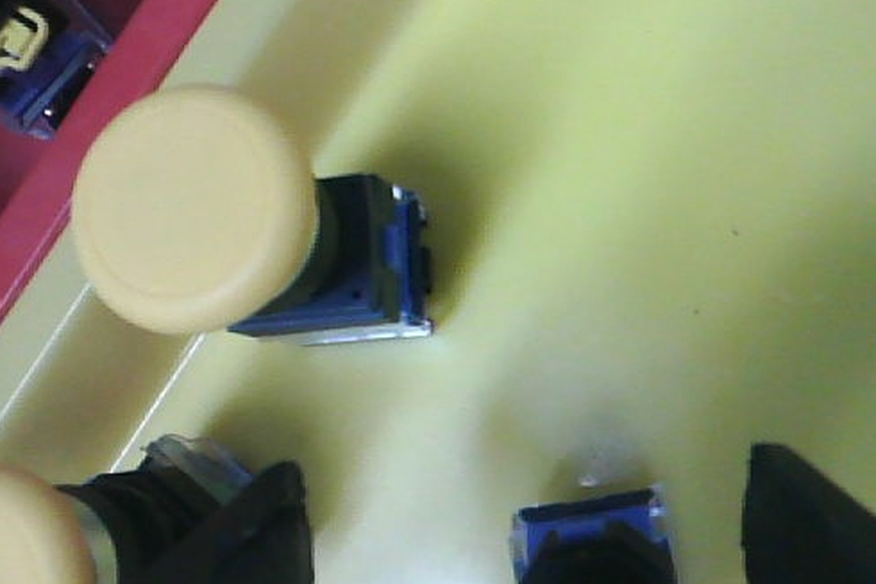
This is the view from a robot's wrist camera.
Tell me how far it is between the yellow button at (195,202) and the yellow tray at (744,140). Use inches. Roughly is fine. approx. 5 in
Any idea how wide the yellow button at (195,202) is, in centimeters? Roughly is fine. approx. 4 cm
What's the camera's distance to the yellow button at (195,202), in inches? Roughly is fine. approx. 5 in
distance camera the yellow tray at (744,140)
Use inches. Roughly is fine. approx. 8 in
